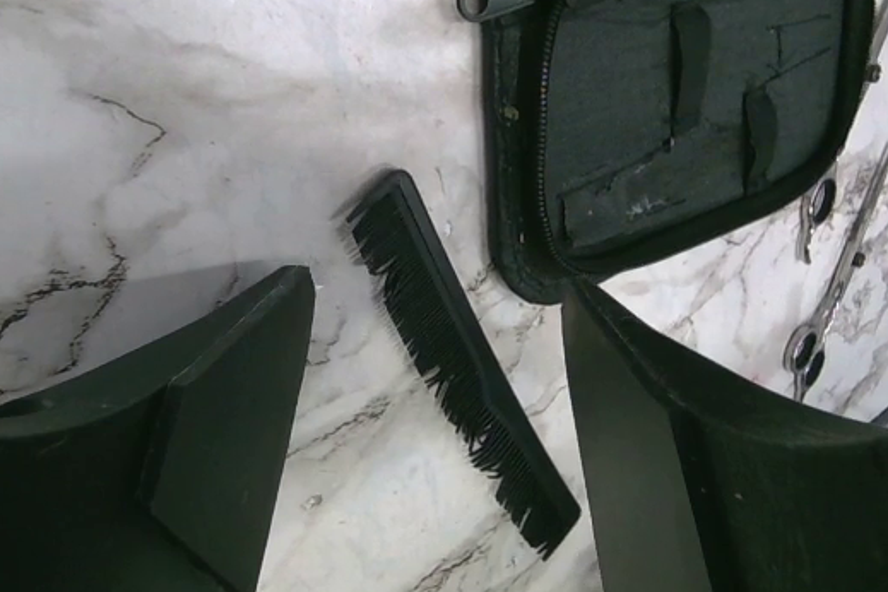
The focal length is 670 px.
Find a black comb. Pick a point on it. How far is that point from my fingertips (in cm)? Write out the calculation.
Where the fingertips would meet: at (430, 293), depth: about 14.9 cm
Black comb: at (404, 255), depth: about 17.3 cm
Forward = object depth - fingertip depth = 17.3 - 14.9 = 2.4 cm
Right of the fingertips: about -0.8 cm
Down from the fingertips: about -0.7 cm
Straight-line distance = sqrt(forward^2 + right^2 + down^2) = sqrt(2.4^2 + (-0.8)^2 + (-0.7)^2) = 2.6 cm
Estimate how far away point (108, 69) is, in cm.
12.0
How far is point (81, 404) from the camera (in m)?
0.074
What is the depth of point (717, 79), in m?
0.239
